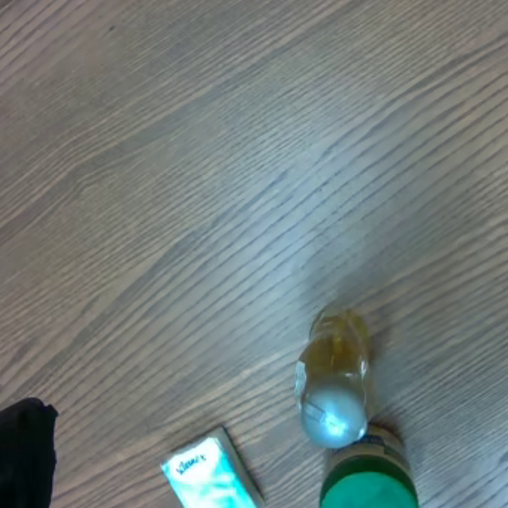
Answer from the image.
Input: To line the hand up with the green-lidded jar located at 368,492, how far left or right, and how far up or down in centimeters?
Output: 4 cm to the right / 20 cm down
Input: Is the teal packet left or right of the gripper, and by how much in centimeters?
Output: 8 cm to the left
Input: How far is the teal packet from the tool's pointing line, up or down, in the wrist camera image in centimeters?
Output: 24 cm down
